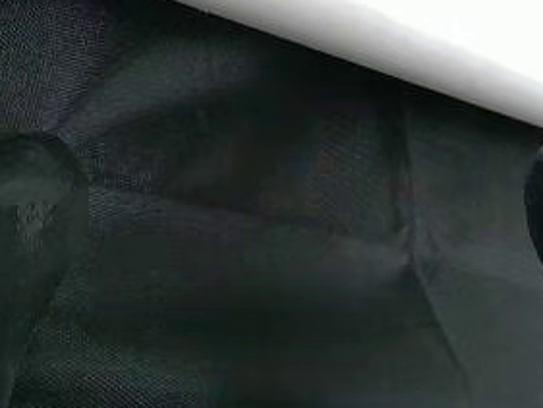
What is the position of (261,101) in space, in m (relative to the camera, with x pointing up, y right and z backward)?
(0.018, -0.002, -0.134)

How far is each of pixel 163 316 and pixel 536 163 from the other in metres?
0.057

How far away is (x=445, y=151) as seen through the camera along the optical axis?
16.2 centimetres

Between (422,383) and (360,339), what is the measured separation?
0.054 ft

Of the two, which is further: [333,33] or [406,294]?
[406,294]

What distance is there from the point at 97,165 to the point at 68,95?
0.011m

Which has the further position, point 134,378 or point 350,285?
point 350,285

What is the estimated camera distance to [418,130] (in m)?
0.158

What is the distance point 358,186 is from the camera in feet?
0.480

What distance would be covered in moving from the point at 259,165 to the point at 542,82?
0.201 feet

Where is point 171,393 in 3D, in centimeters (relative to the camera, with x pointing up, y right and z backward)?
(-2.6, -1.4, -11.3)

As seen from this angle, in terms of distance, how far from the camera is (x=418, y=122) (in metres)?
0.158

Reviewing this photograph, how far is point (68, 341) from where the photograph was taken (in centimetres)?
10.5

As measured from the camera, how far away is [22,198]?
0.078 m

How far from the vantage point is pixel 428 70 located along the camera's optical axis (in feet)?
0.454

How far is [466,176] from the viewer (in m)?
0.165

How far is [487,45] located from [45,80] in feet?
0.253

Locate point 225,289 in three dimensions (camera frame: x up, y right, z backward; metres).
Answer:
(-0.013, -0.007, -0.127)

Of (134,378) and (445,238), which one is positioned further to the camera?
(445,238)

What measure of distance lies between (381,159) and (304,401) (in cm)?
4.8

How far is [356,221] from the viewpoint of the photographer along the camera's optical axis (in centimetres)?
14.5
